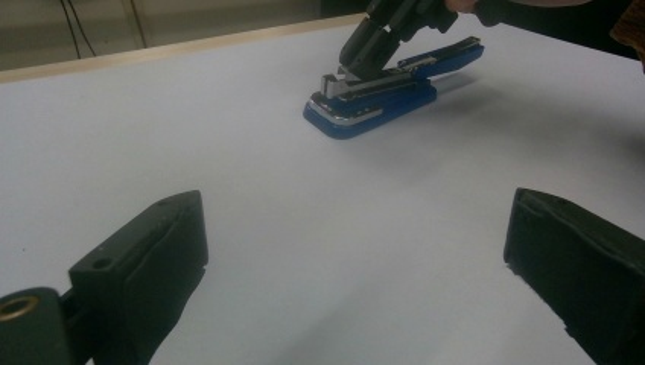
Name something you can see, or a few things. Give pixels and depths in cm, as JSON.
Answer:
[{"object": "open magazine", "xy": [371, 102], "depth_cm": 28.3}]

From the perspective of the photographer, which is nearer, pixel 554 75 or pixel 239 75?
pixel 239 75

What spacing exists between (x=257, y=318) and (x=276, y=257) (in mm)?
35

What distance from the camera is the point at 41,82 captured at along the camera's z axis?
1.028ft

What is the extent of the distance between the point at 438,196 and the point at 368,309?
0.099 metres

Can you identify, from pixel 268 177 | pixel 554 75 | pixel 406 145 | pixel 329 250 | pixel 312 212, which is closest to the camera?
pixel 329 250

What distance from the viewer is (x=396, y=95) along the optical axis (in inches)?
11.80

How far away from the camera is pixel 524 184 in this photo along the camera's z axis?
237mm

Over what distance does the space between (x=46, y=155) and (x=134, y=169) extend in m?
0.068

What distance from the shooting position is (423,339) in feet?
0.492

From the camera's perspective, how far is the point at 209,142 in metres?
0.256

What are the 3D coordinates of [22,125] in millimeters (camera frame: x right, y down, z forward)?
(-238, -45, 260)

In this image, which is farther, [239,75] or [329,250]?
[239,75]

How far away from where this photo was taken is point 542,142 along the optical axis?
0.281 metres

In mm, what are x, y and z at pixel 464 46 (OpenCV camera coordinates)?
(150, -142, 343)

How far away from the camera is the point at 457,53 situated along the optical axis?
1.096ft

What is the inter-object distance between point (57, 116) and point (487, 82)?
42.1 cm

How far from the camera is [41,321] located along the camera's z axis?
0.050 meters
